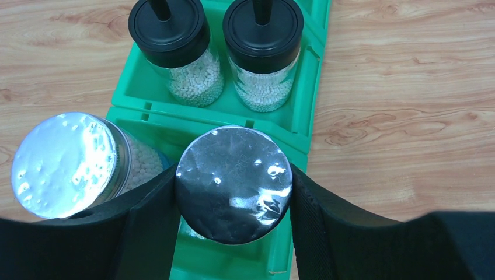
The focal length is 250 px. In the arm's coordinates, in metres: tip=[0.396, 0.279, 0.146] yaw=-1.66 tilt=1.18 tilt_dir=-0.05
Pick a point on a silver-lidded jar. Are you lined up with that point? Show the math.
Silver-lidded jar: at (232, 173)
Going straight down, the gripper lands at: (235, 171)
Error right in the image ≈ 0.004 m
Error up in the image ≈ -0.007 m
Image right, in the arm's axes = (cos(yaw), sin(yaw)) = (cos(-1.66), sin(-1.66)) = (-0.089, -0.996)
Image up, in the arm's axes = (-sin(yaw), cos(yaw)) = (0.996, -0.089)
Move = error right × image right + error up × image up = 0.004 × (-0.089, -0.996) + (-0.007) × (0.996, -0.089) = (-0.007, -0.003) m
Target = tip + move = (0.396, 0.279) + (-0.007, -0.003) = (0.389, 0.276) m
Length of the move = √((-0.007)² + (-0.003)²) = 0.008 m
Lined up (within 0.02 m)? 0.008 < 0.02, so yes
